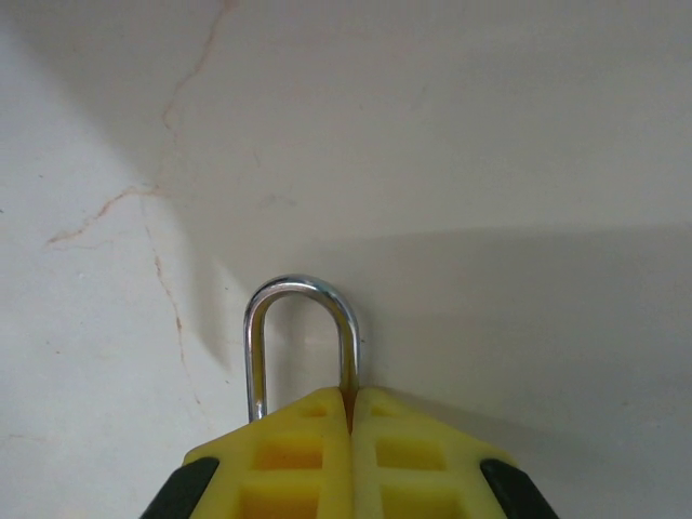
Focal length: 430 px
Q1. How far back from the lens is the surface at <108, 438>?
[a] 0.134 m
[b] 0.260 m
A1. a

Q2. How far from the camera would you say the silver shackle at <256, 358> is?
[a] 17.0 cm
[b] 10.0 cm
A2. b

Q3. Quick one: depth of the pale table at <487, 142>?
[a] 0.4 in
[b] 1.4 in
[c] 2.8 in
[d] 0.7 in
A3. c

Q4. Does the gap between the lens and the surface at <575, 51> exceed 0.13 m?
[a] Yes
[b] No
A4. b

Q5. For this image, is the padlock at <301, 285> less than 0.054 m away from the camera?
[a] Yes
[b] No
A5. b

